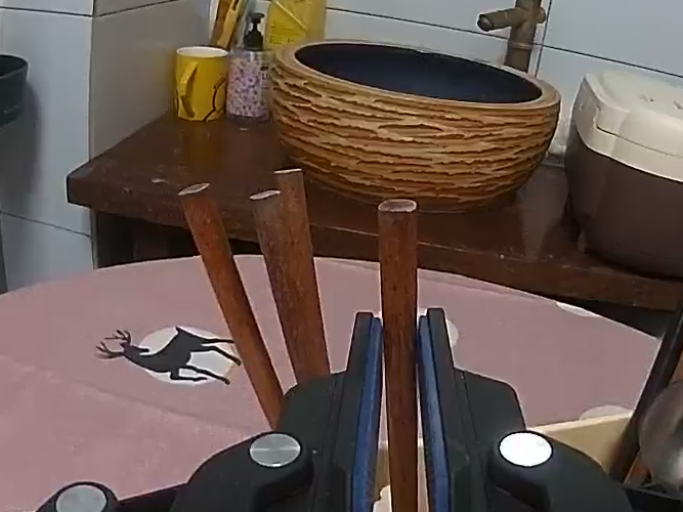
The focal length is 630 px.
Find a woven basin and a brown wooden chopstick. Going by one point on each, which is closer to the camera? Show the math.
Woven basin: pixel (378, 122), depth ≈ 67.5 cm
Brown wooden chopstick: pixel (202, 209), depth ≈ 14.6 cm
Compare the depths: 14.6 < 67.5
Closer: brown wooden chopstick
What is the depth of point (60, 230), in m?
0.790
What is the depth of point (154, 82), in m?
0.901
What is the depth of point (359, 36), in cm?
107.8
